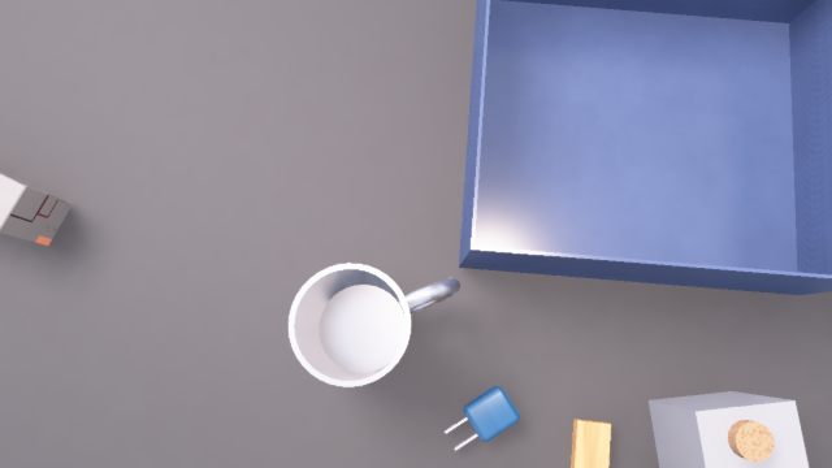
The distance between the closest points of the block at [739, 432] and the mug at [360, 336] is 15.5 cm.
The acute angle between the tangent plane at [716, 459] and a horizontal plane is 0 deg.
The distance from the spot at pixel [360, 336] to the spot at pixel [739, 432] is 24.2 cm.
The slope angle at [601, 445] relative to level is 0 deg.
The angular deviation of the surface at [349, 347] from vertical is 90 deg.
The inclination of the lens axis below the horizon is 80 deg.
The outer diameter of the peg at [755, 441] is 2.2 cm.
